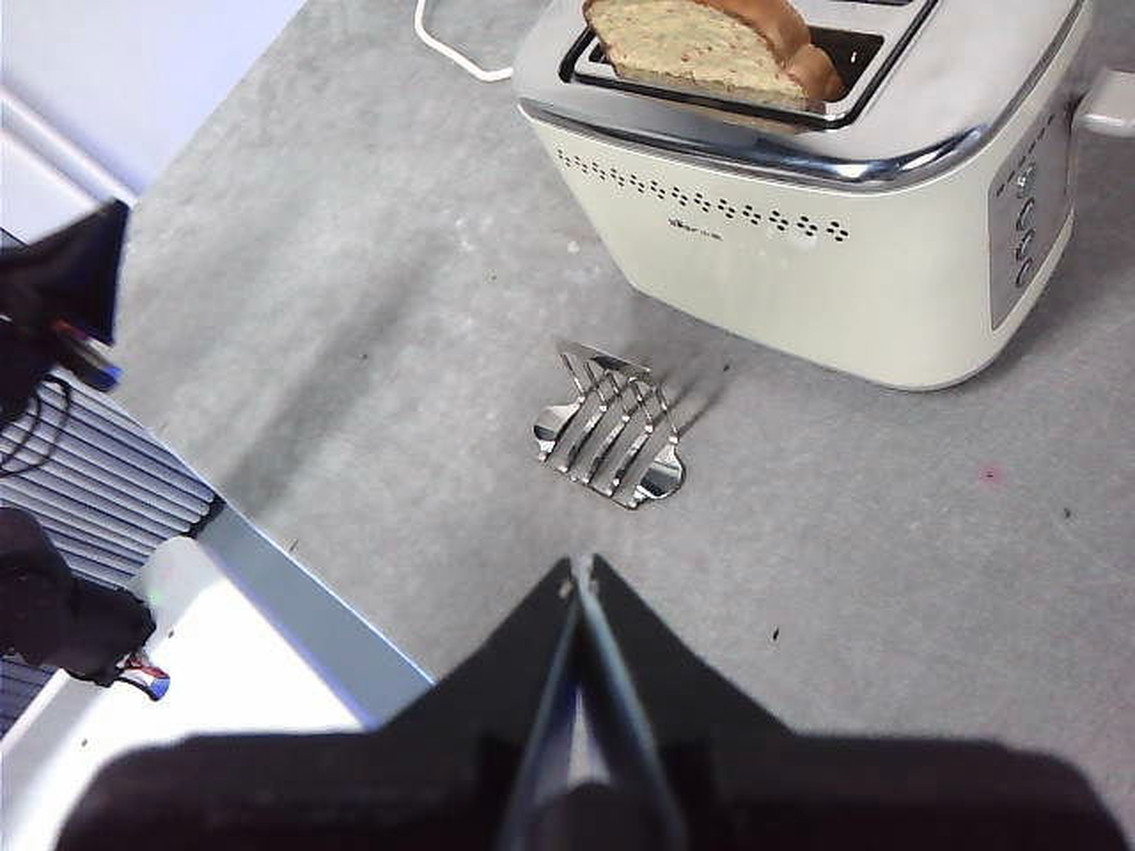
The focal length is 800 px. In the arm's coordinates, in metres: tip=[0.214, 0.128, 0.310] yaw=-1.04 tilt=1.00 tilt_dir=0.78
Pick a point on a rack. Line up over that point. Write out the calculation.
Rack: pixel (609, 428)
Spot straight below the gripper: (819, 839)
Error right in the image: about -0.093 m
Error up in the image: about 0.234 m
Image right, in the arm's axes = (cos(yaw), sin(yaw)) = (cos(-1.04), sin(-1.04)) = (0.506, -0.862)
Image up, in the arm's axes = (-sin(yaw), cos(yaw)) = (0.862, 0.506)
Move = error right * image right + error up * image up = -0.093 * (0.506, -0.862) + 0.234 * (0.862, 0.506) = (0.155, 0.199) m
Goal = tip + move = (0.214, 0.128) + (0.155, 0.199) = (0.369, 0.327) m
Length of the move = sqrt(0.155^2 + 0.199^2) = 0.252 m
Lined up to begin with (within 0.02 m)? 0.252 >= 0.02, so no
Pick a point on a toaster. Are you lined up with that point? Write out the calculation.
Toaster: pixel (834, 194)
Spot straight below the gripper: (819, 839)
Error right in the image: about 0.057 m
Error up in the image: about 0.200 m
Image right, in the arm's axes = (cos(yaw), sin(yaw)) = (cos(-1.04), sin(-1.04)) = (0.506, -0.862)
Image up, in the arm's axes = (-sin(yaw), cos(yaw)) = (0.862, 0.506)
Move = error right * image right + error up * image up = 0.057 * (0.506, -0.862) + 0.200 * (0.862, 0.506) = (0.201, 0.052) m
Goal = tip + move = (0.214, 0.128) + (0.201, 0.052) = (0.415, 0.180) m
Length of the move = sqrt(0.201^2 + 0.052^2) = 0.208 m
Lined up (within 0.02 m)? 0.208 >= 0.02, so no
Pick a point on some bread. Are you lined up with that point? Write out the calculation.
Bread: pixel (699, 48)
Spot straight below the gripper: (819, 839)
Error right in the image: about 0.018 m, ignoring height (the point only appears left of the landing spot because of the viewpoint)
Error up in the image: about 0.264 m
Image right, in the arm's axes = (cos(yaw), sin(yaw)) = (cos(-1.04), sin(-1.04)) = (0.506, -0.862)
Image up, in the arm's axes = (-sin(yaw), cos(yaw)) = (0.862, 0.506)
Move = error right * image right + error up * image up = 0.018 * (0.506, -0.862) + 0.264 * (0.862, 0.506) = (0.237, 0.118) m
Goal = tip + move = (0.214, 0.128) + (0.237, 0.118) = (0.451, 0.246) m
Length of the move = sqrt(0.237^2 + 0.118^2) = 0.265 m
Lined up (within 0.02 m)? 0.265 >= 0.02, so no
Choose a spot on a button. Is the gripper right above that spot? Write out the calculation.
Button: pixel (1025, 213)
Spot straight below the gripper: (819, 839)
Error right in the image: about 0.134 m
Error up in the image: about 0.220 m
Image right, in the arm's axes = (cos(yaw), sin(yaw)) = (cos(-1.04), sin(-1.04)) = (0.506, -0.862)
Image up, in the arm's axes = (-sin(yaw), cos(yaw)) = (0.862, 0.506)
Move = error right * image right + error up * image up = 0.134 * (0.506, -0.862) + 0.220 * (0.862, 0.506) = (0.257, -0.004) m
Goal = tip + move = (0.214, 0.128) + (0.257, -0.004) = (0.471, 0.124) m
Length of the move = sqrt(0.257^2 + (-0.004)^2) = 0.257 m
Lined up (within 0.02 m)? 0.257 >= 0.02, so no
